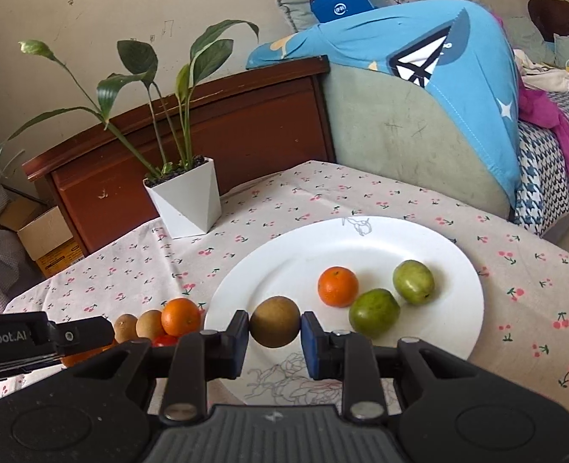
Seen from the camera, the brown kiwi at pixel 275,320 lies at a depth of 12.8 cm.
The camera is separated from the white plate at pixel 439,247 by 23.2 cm.
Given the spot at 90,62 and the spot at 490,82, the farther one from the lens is the spot at 90,62.
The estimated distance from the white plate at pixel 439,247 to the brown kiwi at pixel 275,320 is 16.6 cm.
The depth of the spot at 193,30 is 69.1 cm.
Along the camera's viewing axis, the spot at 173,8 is 64.2 cm out.
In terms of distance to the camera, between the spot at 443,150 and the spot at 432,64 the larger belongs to the spot at 443,150.
